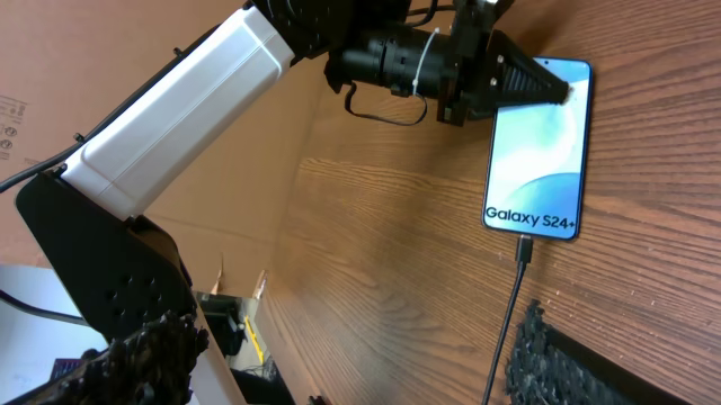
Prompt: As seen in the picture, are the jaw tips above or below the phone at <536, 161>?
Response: below

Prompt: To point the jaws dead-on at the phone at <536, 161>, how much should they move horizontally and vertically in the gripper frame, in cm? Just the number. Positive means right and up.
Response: (+15.1, -2.7)

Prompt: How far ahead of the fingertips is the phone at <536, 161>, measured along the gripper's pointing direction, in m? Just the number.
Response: 0.225

